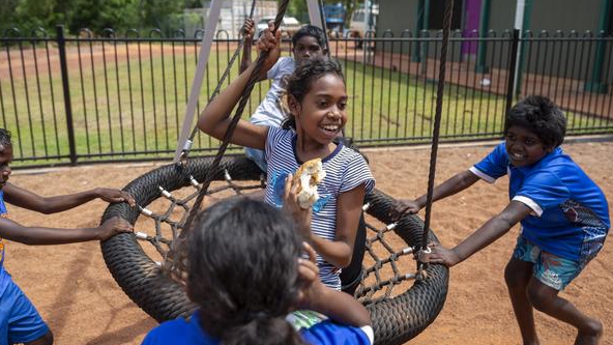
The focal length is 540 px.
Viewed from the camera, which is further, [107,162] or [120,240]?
[107,162]

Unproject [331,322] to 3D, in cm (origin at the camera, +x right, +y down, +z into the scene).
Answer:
(6, 34, 121)

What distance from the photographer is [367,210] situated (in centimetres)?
304

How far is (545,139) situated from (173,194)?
362cm

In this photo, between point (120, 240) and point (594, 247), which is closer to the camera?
point (120, 240)

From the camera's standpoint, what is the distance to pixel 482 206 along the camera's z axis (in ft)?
15.8

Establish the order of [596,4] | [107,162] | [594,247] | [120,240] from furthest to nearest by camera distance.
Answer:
[596,4] > [107,162] > [594,247] > [120,240]

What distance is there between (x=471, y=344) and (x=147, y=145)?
5.04 m

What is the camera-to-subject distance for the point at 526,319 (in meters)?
2.72

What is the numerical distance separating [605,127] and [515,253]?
6.01 meters

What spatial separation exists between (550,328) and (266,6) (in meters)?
37.1

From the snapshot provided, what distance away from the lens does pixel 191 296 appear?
1.02 metres

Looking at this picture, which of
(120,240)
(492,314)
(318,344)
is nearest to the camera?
(318,344)

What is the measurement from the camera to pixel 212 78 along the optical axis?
39.5ft

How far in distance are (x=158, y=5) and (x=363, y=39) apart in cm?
3181

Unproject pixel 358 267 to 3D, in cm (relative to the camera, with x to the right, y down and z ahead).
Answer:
(20, 37, 211)

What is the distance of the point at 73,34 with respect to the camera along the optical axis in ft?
88.2

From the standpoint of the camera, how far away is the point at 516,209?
215 centimetres

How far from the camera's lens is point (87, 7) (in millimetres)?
28021

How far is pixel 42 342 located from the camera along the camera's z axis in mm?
2161

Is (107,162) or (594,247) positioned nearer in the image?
(594,247)

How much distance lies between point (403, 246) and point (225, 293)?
11.0ft

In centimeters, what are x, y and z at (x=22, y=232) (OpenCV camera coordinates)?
(-98, 21, 187)
